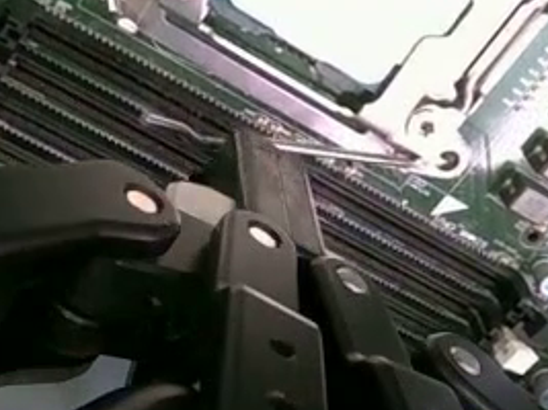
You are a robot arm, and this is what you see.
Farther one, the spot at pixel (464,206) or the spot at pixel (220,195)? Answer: Farther: the spot at pixel (464,206)
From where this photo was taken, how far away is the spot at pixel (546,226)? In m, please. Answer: That's 0.207 m.
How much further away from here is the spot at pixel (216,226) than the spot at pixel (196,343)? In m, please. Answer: 0.023 m.
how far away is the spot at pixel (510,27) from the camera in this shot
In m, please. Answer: Its depth is about 0.176 m.
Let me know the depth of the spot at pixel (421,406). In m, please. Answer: 0.098 m or so.
